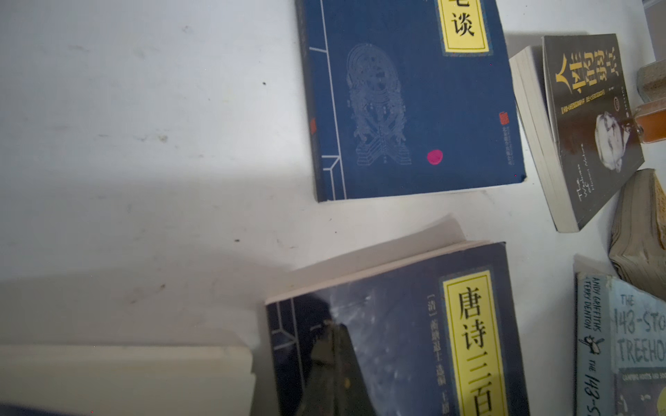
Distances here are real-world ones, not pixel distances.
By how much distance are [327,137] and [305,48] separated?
0.142 ft

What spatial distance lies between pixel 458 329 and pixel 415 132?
3.77 inches

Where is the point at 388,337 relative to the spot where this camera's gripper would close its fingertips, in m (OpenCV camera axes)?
(0.024, 0.004, 0.006)

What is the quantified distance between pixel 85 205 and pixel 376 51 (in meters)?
0.139

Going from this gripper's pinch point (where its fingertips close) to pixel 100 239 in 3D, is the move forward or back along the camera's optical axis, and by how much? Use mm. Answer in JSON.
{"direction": "back", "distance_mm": 18}

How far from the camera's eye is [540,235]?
0.626 ft

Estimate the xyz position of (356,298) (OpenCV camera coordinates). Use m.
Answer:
(0.010, 0.037, 0.098)

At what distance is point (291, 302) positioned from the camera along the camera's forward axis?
91 mm

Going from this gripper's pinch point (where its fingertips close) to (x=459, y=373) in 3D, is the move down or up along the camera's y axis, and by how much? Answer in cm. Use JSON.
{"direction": "down", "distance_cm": 2.5}

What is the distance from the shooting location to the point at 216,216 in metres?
0.092

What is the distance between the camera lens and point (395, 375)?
10.0cm

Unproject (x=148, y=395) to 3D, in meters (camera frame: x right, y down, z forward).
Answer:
(-0.061, 0.059, 0.077)

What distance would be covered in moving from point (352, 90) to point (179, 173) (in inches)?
3.39

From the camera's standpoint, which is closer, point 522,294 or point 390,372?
point 390,372

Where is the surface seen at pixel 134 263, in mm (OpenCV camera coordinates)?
(-68, 19, 80)

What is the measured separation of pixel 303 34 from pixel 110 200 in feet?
0.343

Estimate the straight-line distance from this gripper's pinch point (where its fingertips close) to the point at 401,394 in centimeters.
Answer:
4.0

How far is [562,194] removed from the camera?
19.1 cm

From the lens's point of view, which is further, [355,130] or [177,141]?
[355,130]

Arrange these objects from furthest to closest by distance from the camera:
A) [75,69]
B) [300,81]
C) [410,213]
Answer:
[410,213], [300,81], [75,69]

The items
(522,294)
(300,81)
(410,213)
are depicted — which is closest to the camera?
(300,81)

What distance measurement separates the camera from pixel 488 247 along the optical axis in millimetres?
119

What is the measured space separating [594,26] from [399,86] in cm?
37.1

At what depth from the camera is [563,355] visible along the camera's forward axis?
0.186 meters

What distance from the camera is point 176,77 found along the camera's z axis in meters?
0.092

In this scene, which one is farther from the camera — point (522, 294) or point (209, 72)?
point (522, 294)

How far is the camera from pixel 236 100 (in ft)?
0.330
